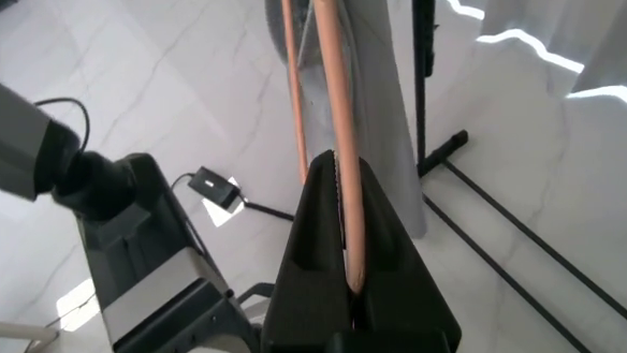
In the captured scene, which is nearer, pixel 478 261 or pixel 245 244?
pixel 478 261

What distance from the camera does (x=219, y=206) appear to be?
130.2 cm

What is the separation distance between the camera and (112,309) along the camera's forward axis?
0.43 meters

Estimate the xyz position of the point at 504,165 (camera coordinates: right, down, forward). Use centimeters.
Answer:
(63.2, -3.6, 114.4)

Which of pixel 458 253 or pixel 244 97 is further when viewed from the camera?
pixel 244 97

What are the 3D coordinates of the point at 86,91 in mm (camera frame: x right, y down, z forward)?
(-1250, -468, 1850)

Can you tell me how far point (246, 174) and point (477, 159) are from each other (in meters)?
0.84

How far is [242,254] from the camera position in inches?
47.12

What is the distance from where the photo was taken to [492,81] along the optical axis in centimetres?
130.8

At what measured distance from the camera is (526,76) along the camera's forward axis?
1273 mm

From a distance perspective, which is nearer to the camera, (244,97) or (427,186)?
(427,186)

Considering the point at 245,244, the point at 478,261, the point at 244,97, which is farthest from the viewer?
the point at 244,97

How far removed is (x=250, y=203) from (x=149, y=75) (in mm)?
1020

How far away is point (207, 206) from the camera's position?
4.334 feet

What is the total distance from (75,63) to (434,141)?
2089 mm

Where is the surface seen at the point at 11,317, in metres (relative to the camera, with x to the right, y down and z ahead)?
(-1.105, 0.515, 1.227)

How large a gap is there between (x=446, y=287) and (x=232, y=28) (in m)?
1.60

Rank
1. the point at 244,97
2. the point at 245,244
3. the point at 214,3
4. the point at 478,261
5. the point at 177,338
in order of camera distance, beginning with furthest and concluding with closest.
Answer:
the point at 214,3, the point at 244,97, the point at 245,244, the point at 478,261, the point at 177,338

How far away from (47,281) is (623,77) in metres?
2.13

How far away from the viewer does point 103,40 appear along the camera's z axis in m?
2.06

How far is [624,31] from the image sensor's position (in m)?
0.99

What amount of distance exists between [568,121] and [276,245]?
1067 mm

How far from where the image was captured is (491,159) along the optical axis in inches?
45.94
